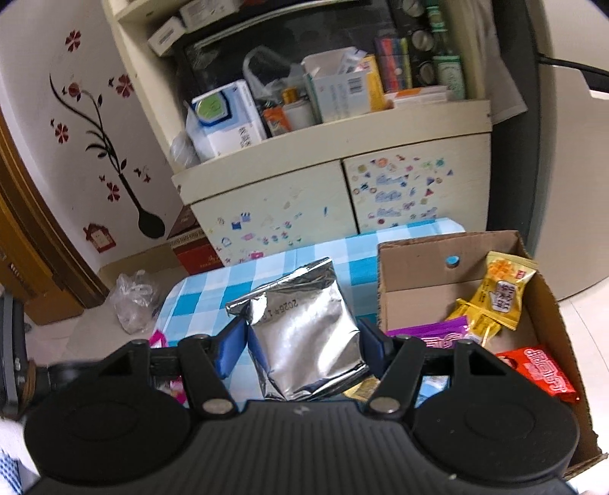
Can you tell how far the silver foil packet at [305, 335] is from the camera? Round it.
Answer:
12 cm from the camera.
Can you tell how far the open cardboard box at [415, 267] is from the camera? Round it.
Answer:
33 cm from the camera.
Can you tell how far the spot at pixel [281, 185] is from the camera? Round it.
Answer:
43 cm from the camera.
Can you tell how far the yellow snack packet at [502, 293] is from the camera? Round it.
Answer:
25 cm from the camera.
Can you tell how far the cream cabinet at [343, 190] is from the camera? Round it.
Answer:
43 cm from the camera.
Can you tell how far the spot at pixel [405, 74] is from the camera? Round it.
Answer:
37 cm from the camera.
